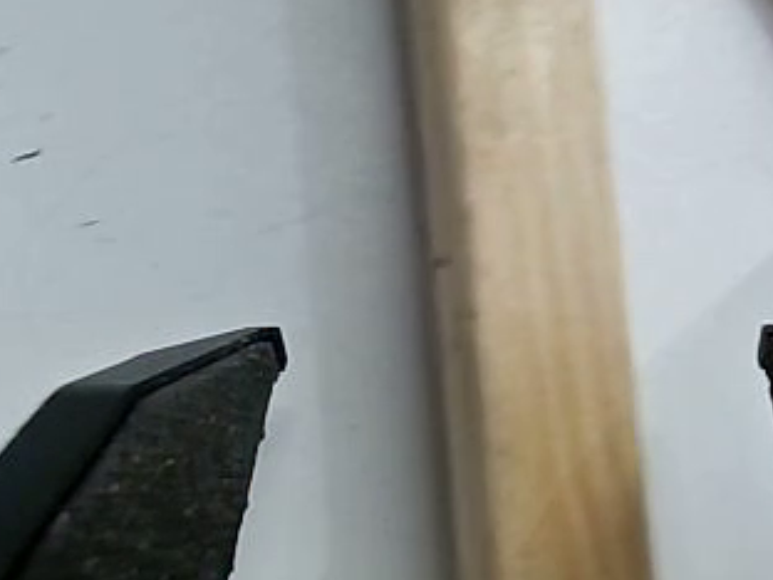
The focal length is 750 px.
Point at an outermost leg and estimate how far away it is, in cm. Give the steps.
Position in the image: (499, 100)
Edge pixels: (432, 257), (617, 239)
Span in the image = sqrt((617 - 432)^2 + (257 - 239)^2) = 186 px
Actual span ≈ 2.7 cm
Depth = focal length * actual span / span in the image = 750 * 2.7 / 186 = 10.9 cm
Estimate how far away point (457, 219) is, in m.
0.106
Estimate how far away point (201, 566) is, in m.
0.077
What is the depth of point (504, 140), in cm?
10.7
